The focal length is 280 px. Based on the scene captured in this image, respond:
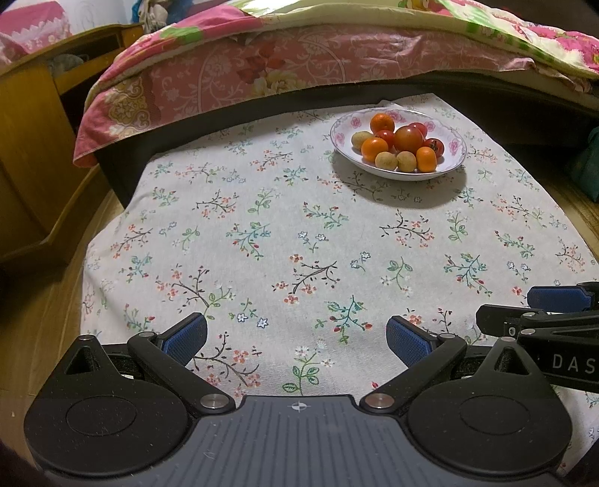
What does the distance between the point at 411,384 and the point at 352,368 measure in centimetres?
13.4

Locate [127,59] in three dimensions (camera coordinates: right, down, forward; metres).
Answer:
(-0.287, -0.325, 0.317)

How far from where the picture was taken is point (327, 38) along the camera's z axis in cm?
36.4

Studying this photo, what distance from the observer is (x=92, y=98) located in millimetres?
354

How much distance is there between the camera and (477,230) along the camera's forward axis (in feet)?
0.839

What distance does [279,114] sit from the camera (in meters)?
0.437

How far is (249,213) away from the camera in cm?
30.7

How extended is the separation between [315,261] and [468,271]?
0.483 feet

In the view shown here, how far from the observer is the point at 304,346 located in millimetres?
204

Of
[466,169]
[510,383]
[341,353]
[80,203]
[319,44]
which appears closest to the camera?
[510,383]

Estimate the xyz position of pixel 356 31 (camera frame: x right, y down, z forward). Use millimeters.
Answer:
(99, -386, 367)

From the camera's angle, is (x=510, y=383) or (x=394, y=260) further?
(x=394, y=260)

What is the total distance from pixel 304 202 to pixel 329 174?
0.060 m

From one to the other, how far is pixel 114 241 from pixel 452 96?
2.159 ft

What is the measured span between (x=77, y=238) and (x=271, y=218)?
0.792 m

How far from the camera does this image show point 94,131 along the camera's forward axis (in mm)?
349

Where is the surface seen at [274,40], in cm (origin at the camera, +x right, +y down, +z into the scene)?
(-4.0, -34.6, 35.8)

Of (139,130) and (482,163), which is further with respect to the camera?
(139,130)

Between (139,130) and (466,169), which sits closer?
(466,169)

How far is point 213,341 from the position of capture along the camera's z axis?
0.208 metres

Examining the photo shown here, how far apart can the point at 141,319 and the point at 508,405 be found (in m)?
0.252

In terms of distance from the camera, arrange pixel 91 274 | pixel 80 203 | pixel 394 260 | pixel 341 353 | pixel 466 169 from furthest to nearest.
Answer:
pixel 80 203
pixel 466 169
pixel 91 274
pixel 394 260
pixel 341 353

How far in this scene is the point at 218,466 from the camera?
0.131 ft
